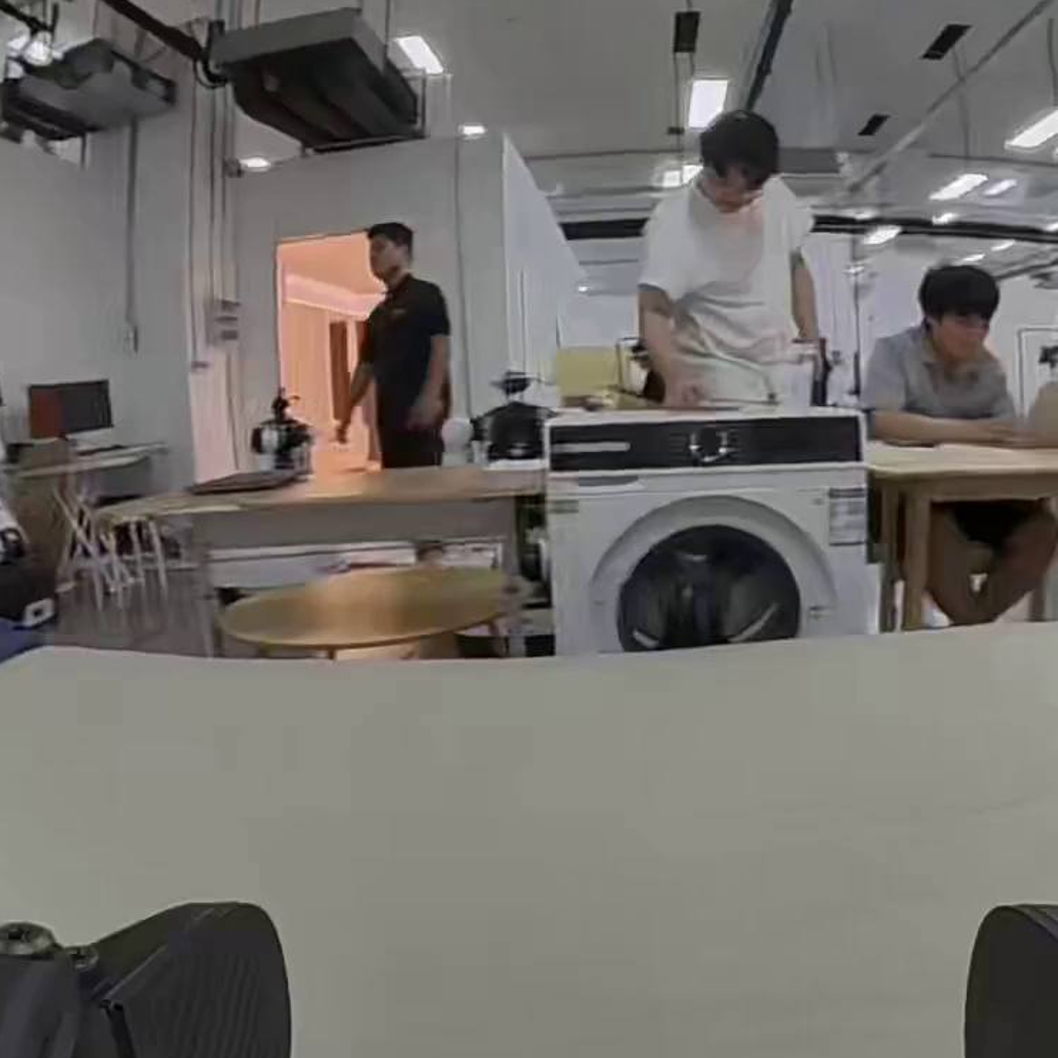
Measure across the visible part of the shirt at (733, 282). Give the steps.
Physical size ≈ 37.8 cm
Edges: (642, 267), (791, 292)
Size in pixels = √((791 − 642)² + (292 − 267)²) = 151 px
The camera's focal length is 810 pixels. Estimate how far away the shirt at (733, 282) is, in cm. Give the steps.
Distance = focal length × physical size / size in pixels = 810 × 37.8 / 151 = 202.8 cm
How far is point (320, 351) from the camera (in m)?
6.543
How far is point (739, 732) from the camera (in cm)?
74.6
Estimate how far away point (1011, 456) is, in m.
1.628
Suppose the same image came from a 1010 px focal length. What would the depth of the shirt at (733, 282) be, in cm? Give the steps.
Distance = focal length × physical size / size in pixels = 1010 × 37.8 / 151 = 252.8 cm
